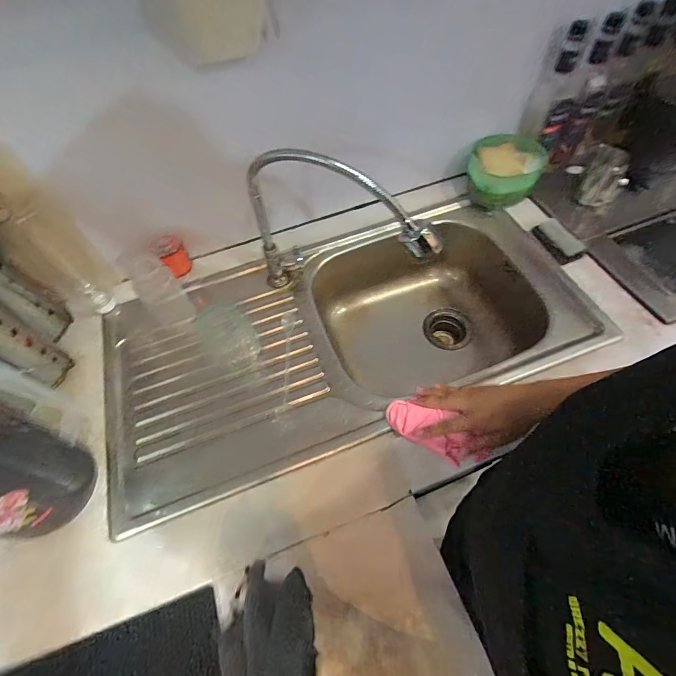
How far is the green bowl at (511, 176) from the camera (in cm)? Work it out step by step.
Edge pixels: (465, 167), (545, 166)
Physical size ≈ 17.2 cm
Size in the image = √((545 − 465)² + (167 − 166)²) = 80 px
Focal length ≈ 370 px
Depth = focal length × physical size ÷ size in the image = 370 × 17.2 ÷ 80 = 79.5 cm
